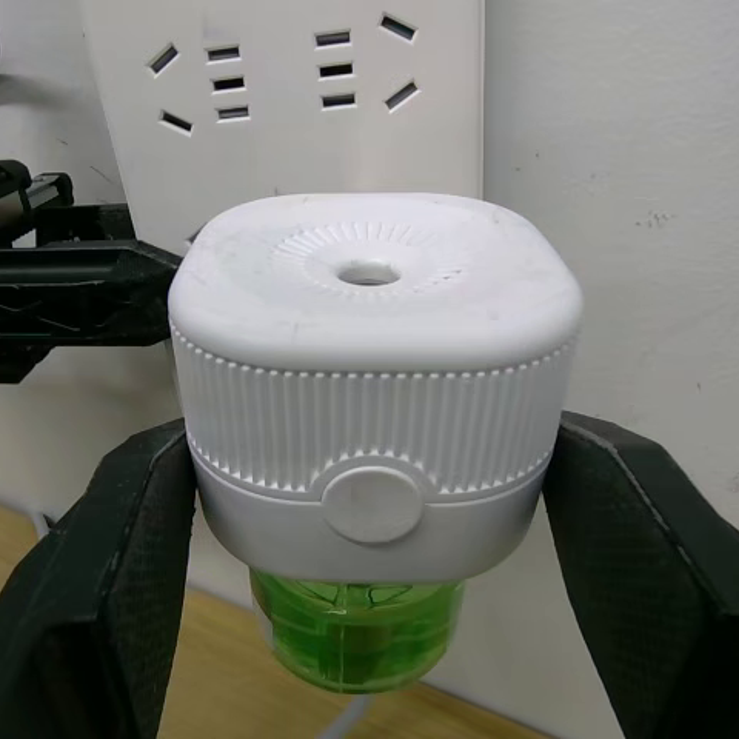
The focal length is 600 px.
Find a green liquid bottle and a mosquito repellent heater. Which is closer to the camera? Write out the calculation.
Green liquid bottle: at (362, 631), depth ≈ 10.1 cm
Mosquito repellent heater: at (374, 371), depth ≈ 7.2 cm
Comparison: 7.2 < 10.1
Answer: mosquito repellent heater
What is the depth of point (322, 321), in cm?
7.4
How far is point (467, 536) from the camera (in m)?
0.08
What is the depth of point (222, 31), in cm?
13.7
